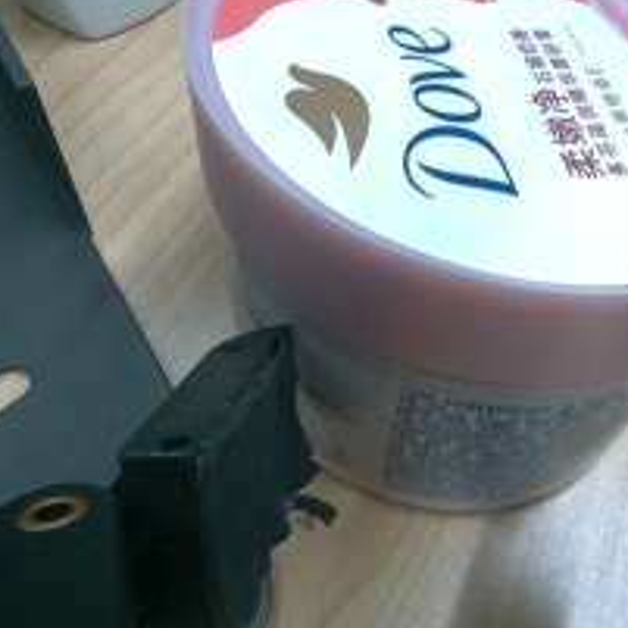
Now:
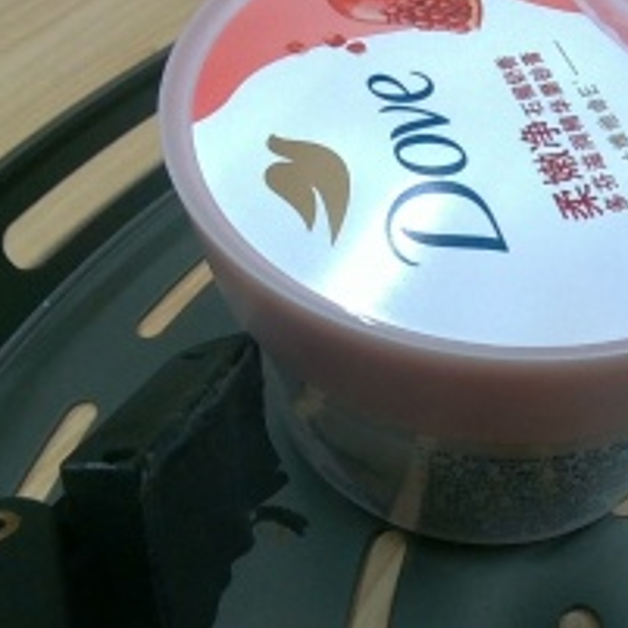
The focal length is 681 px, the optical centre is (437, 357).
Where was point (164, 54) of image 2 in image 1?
out of view
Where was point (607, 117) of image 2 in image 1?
moved
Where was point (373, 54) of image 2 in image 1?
moved
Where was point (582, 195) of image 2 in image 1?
moved
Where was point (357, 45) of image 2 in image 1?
moved
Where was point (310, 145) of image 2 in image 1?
moved
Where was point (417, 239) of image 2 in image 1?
moved
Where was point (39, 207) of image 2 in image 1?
out of view
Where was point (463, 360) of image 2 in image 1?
moved
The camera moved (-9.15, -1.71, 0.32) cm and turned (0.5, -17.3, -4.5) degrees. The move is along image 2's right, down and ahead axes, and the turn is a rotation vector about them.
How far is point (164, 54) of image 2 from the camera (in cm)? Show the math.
Match in image 1: out of view, so can't triangulate
Estimated depth: about 16.8 cm
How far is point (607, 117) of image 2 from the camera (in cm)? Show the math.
Match in image 1: it moved, so can't triangulate
Estimated depth: about 8.1 cm
